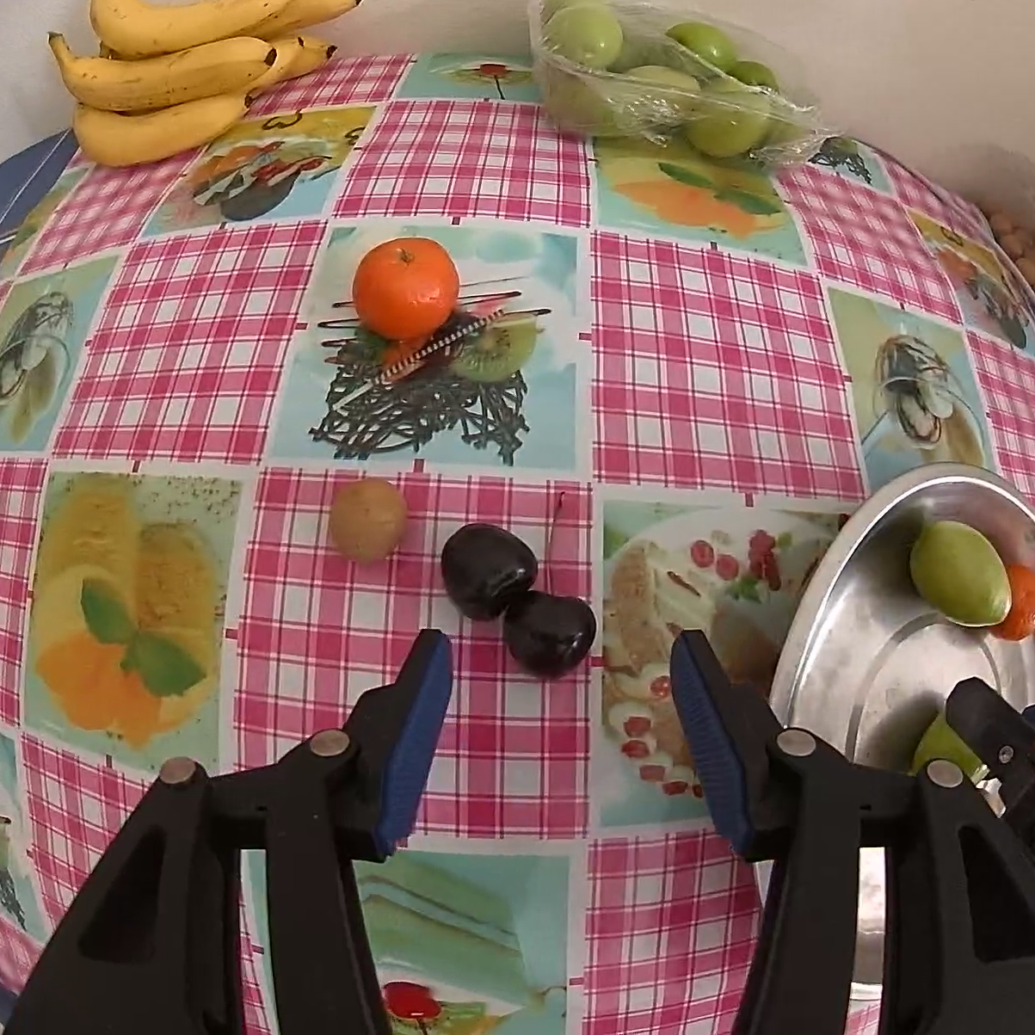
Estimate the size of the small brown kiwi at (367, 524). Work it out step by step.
Physical size ≈ 2.7 cm
Endpoints: (362, 564), (373, 477)
Size in the image = √((373 − 362)² + (564 − 477)²) = 88 px
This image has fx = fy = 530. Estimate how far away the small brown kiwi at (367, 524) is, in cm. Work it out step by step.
Depth = focal length × physical size / size in the image = 530 × 2.7 / 88 = 16.3 cm
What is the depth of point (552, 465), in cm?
18.8
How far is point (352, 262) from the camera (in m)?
0.20
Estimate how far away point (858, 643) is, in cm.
18.4
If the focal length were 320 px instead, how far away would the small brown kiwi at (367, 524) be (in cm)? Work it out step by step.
Depth = focal length × physical size / size in the image = 320 × 2.7 / 88 = 9.8 cm
